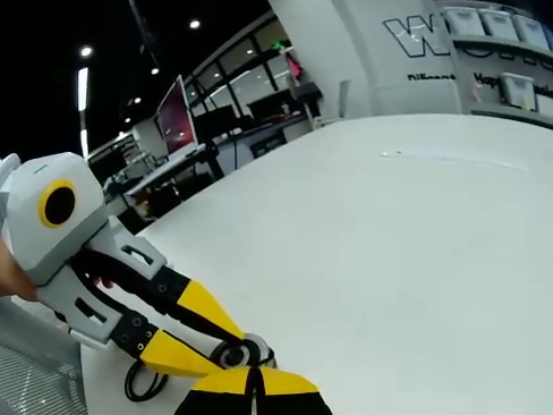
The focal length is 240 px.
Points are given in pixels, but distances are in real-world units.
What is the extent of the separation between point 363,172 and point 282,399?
0.363 metres

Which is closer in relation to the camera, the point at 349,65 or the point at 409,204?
the point at 409,204

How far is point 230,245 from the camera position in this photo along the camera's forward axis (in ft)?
0.967

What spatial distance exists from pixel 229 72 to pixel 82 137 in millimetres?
2853

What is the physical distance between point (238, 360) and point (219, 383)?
4.8 cm

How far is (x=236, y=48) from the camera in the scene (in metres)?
3.279

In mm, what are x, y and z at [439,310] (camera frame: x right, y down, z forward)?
(112, 62, 123)

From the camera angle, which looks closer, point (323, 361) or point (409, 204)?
point (323, 361)

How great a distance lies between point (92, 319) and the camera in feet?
0.322

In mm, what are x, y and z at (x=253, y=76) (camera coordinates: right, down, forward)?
(-315, -2112, 3419)

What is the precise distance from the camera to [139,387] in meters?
0.127

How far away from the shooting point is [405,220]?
8.86 inches

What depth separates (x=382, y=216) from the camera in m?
0.245

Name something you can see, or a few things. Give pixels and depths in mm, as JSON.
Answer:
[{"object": "wheel", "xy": [238, 354], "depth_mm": 121}]

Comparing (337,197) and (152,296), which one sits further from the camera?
(337,197)

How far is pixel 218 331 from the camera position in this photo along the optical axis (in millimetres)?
129

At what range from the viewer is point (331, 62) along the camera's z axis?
1.926m

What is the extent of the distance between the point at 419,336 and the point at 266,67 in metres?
3.807
